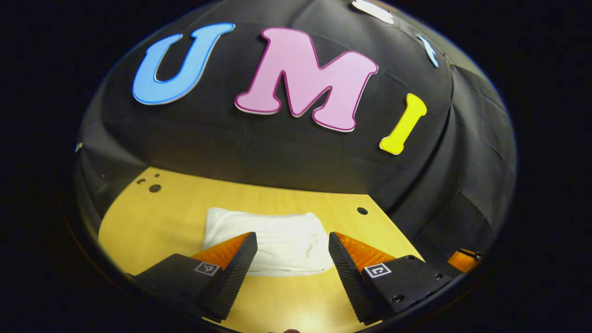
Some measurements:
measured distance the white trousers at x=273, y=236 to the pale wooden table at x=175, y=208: 32cm
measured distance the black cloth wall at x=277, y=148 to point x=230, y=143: 15cm
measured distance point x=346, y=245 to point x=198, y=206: 44cm
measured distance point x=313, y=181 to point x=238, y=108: 39cm
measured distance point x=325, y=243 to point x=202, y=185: 47cm
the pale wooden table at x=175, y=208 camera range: 33cm
